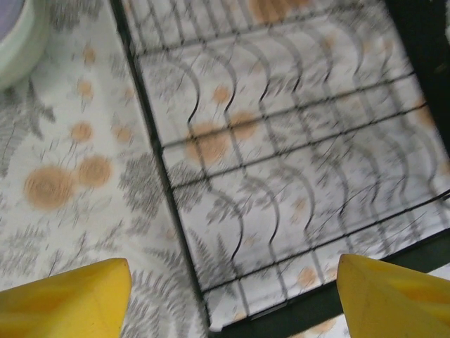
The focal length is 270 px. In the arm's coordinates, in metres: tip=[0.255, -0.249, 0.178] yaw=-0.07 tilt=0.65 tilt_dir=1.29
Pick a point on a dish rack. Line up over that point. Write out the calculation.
Dish rack: pixel (419, 19)
Where the gripper would land: (204, 238)
Offset right in the picture ~ 0.214 m
Offset up in the picture ~ 0.212 m
Picture right, in the arm's axes = (cos(yaw), sin(yaw)) = (cos(-0.07), sin(-0.07)) = (0.998, -0.070)
Picture up, in the arm's axes = (-sin(yaw), cos(yaw)) = (0.070, 0.998)
Move = offset right * picture right + offset up * picture up = 0.214 * (0.998, -0.070) + 0.212 * (0.070, 0.998) = (0.228, 0.197) m
New position = tip + move = (0.255, -0.249) + (0.228, 0.197) = (0.483, -0.052) m
Length of the move = sqrt(0.228**2 + 0.197**2) = 0.301 m
Lined up before the move (within 0.02 m)? 0.301 >= 0.02, so no
